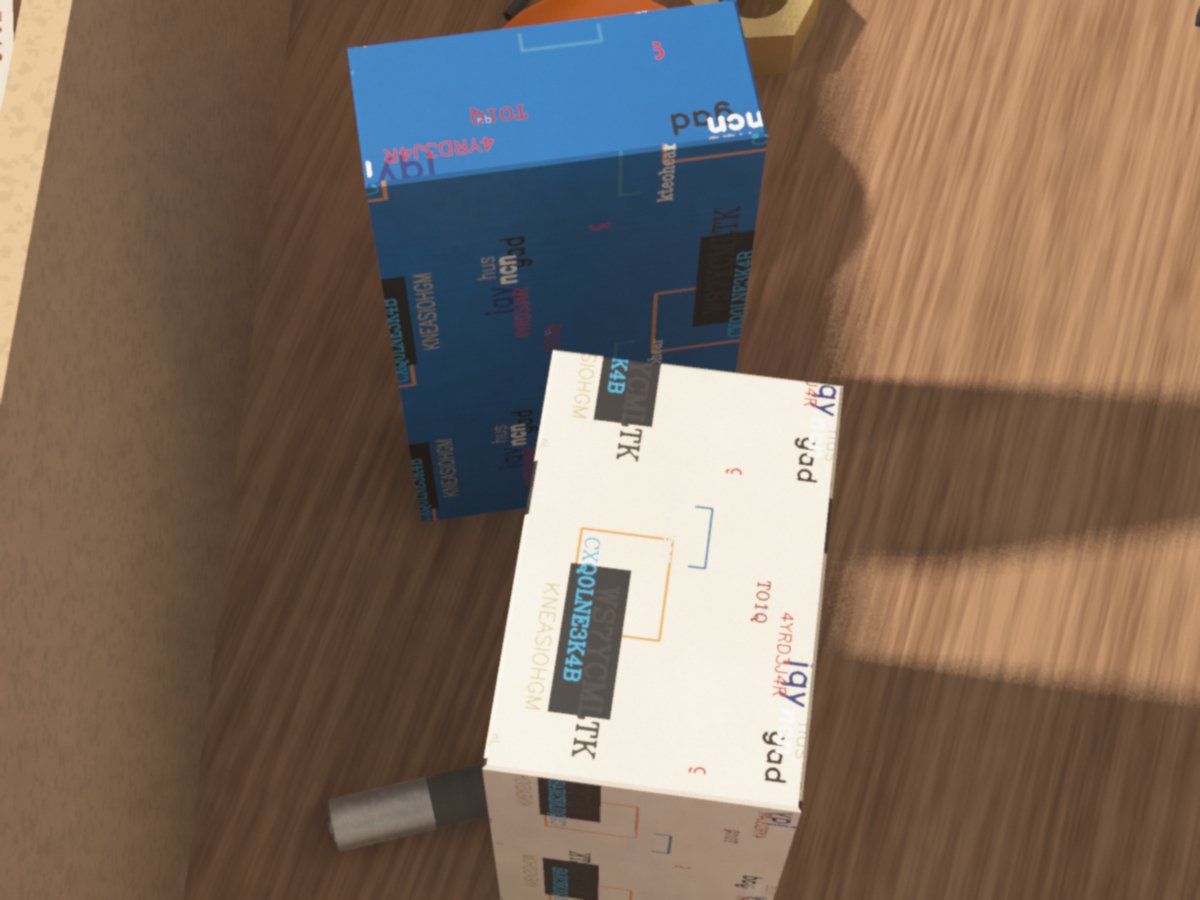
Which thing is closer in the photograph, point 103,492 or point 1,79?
point 103,492

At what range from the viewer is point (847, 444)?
2.051 feet

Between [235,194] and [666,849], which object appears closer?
[666,849]

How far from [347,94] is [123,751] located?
267 millimetres

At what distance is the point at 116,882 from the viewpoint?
48.5cm

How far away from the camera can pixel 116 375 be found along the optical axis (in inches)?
18.48

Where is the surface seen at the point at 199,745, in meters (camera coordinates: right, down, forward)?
(-0.110, 0.081, 0.579)

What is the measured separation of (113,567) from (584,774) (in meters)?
0.126

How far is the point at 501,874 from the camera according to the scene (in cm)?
48.6

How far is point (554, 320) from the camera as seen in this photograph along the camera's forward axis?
1.702ft

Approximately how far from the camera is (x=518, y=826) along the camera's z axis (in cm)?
44.8

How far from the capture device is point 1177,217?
0.661 meters

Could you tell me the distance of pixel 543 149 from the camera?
45.8cm

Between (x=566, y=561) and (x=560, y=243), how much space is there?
8.8 cm

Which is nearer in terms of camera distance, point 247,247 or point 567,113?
point 567,113

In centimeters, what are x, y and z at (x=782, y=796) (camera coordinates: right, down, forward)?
(3.6, 6.8, 41.2)

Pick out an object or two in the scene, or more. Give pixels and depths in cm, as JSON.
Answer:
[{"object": "box", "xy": [553, 220], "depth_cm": 47.8}]

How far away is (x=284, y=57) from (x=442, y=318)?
0.209 metres
